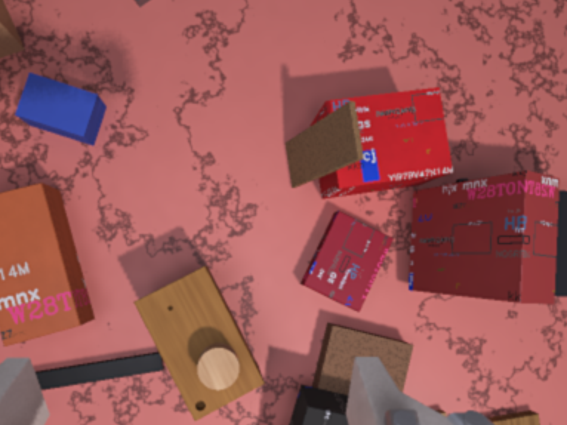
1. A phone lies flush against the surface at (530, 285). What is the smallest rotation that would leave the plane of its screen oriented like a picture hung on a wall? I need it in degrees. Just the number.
70
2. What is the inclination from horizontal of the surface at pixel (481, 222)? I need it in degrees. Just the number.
70
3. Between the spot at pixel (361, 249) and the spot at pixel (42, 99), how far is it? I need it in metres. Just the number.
0.311
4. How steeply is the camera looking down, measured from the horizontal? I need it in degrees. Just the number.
79
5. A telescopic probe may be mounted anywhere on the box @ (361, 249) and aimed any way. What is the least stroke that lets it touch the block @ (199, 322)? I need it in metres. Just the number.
0.071
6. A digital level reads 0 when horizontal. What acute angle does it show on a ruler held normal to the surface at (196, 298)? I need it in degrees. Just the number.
90
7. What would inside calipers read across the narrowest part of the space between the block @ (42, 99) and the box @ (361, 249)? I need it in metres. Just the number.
0.230
